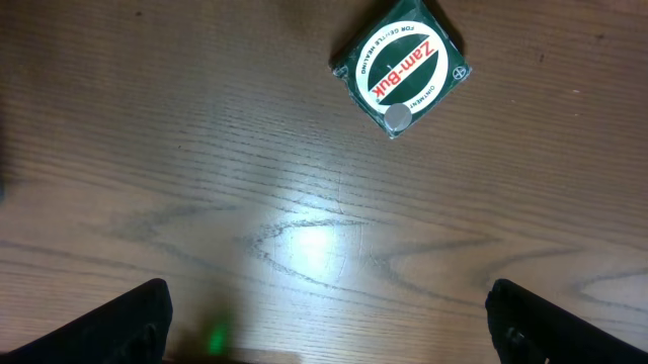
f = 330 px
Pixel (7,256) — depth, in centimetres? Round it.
approximately 27 centimetres
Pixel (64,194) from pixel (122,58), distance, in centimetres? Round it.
approximately 12 centimetres
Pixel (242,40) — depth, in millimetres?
approximately 210 millimetres
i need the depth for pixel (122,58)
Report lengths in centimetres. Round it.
approximately 21 centimetres
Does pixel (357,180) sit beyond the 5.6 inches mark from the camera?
yes
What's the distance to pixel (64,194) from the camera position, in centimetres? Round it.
approximately 25 centimetres
